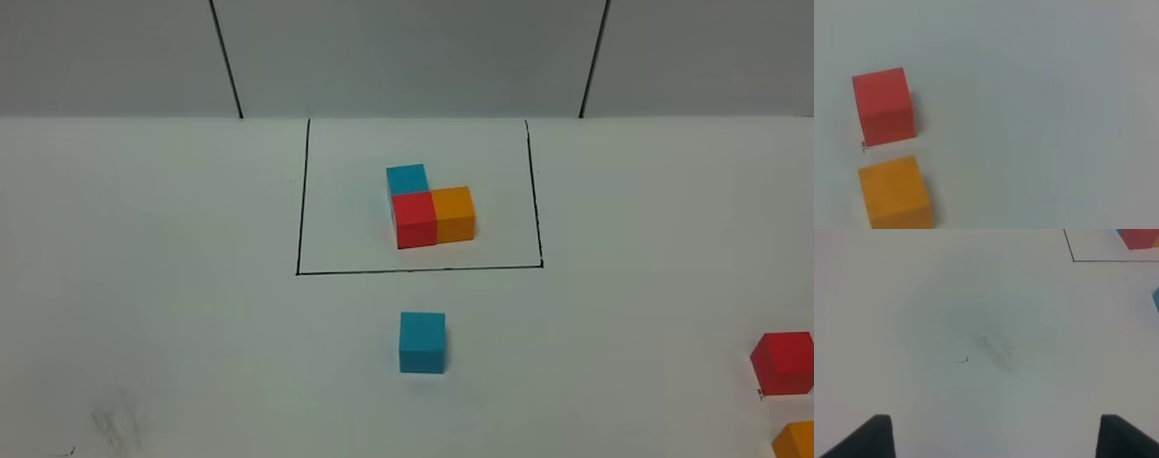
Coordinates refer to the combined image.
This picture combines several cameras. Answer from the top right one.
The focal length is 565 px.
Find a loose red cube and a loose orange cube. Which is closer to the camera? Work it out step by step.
Loose red cube: at (884, 104), depth: about 41.7 cm
Loose orange cube: at (894, 198), depth: about 37.2 cm
Comparison: 37.2 < 41.7
Closer: loose orange cube
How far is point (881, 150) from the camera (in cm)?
45.0
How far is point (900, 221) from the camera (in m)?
0.377
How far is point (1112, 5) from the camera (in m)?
0.549
